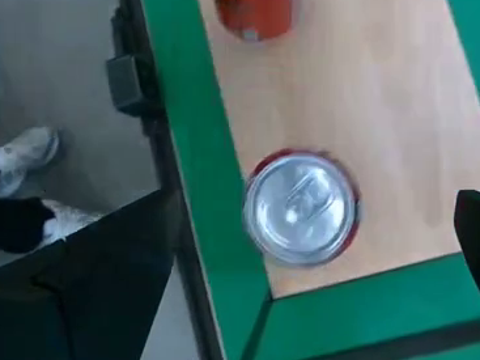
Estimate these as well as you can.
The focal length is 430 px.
Which is the closer of the two, the silver lid or the shoe @ (30, 151)? Reply in plain English.
=> The silver lid is closer.
Can you estimate how wide the silver lid actually is (meters)? Reply in plain English.
=> I'd estimate 0.058 m.
